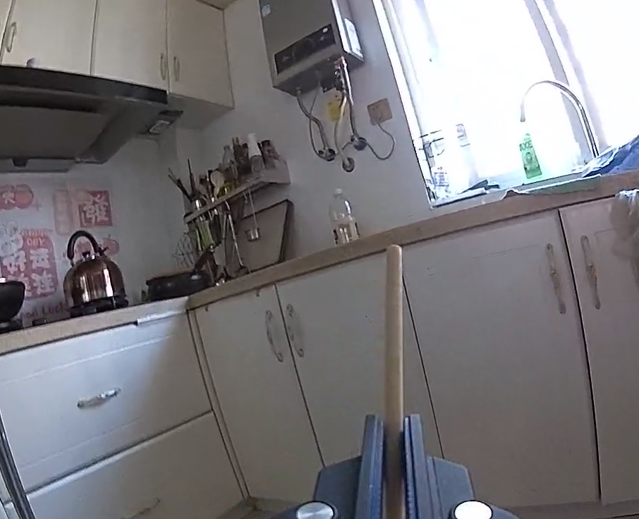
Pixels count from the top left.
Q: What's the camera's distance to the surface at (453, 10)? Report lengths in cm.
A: I'd say 150.8 cm.
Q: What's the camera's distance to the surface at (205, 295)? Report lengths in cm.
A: I'd say 134.1 cm.
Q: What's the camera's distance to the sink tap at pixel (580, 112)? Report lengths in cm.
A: I'd say 111.5 cm.
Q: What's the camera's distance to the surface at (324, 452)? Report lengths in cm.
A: I'd say 112.8 cm.
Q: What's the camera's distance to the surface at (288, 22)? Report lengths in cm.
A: I'd say 160.0 cm.
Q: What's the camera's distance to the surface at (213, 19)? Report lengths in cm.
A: I'd say 198.6 cm.
